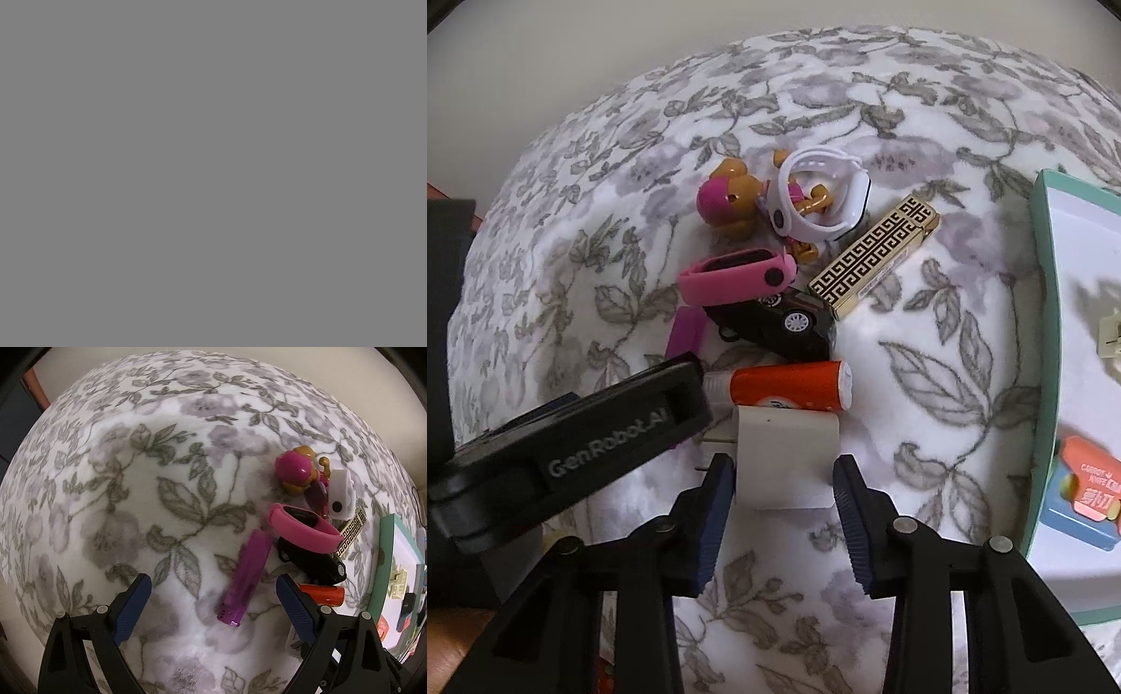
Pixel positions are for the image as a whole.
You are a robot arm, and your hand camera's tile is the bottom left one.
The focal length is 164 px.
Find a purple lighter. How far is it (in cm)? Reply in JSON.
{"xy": [247, 577], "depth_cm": 12.2}
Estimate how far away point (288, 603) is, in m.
0.090
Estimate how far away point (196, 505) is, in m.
0.139
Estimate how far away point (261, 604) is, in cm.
12.5
